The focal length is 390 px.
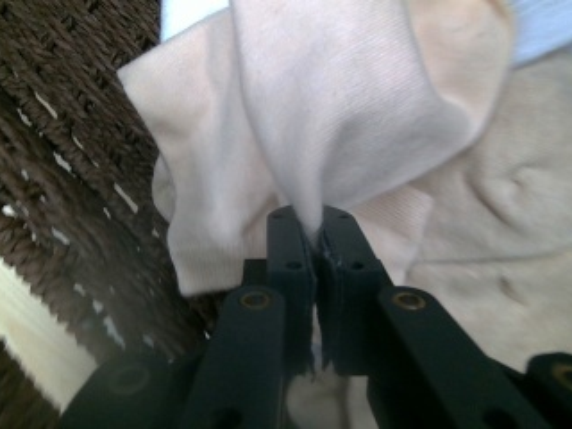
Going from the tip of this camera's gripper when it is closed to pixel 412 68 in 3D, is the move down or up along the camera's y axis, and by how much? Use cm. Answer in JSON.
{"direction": "up", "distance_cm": 4.0}

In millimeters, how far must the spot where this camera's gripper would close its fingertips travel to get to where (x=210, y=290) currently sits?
44

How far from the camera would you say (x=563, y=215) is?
12.4 cm

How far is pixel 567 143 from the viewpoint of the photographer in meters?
0.121

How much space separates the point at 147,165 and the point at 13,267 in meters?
0.066

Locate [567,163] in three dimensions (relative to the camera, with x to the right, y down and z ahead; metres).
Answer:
(0.086, -0.016, 0.121)

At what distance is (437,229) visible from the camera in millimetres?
138

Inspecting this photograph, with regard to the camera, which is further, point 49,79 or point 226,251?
point 49,79

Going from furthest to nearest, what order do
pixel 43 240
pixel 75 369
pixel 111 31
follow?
1. pixel 75 369
2. pixel 111 31
3. pixel 43 240

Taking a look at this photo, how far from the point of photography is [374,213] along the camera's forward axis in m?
0.129

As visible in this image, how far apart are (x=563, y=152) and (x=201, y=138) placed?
0.383 feet

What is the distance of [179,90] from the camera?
0.443 ft

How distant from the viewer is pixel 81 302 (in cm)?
11.9

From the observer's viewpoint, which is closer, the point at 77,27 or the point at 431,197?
the point at 431,197

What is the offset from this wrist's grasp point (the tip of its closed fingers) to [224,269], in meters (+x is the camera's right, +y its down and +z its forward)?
(-0.026, 0.012, 0.019)

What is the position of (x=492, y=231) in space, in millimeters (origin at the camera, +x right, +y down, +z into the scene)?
(68, 6, 130)

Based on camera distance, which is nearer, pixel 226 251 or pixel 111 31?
pixel 226 251

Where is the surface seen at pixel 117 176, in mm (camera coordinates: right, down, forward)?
(-73, -17, 166)

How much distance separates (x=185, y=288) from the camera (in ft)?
0.450

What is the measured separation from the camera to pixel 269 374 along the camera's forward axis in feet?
0.177

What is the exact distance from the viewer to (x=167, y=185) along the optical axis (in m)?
0.154

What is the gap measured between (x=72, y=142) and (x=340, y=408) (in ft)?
0.510

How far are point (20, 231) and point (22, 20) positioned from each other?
0.102m

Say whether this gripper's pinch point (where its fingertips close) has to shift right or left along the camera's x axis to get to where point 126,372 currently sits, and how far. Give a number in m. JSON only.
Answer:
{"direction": "left", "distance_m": 0.029}

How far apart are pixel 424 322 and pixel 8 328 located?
0.677 ft

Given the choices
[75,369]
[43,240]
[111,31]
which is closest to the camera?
[43,240]

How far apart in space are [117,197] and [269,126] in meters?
0.099
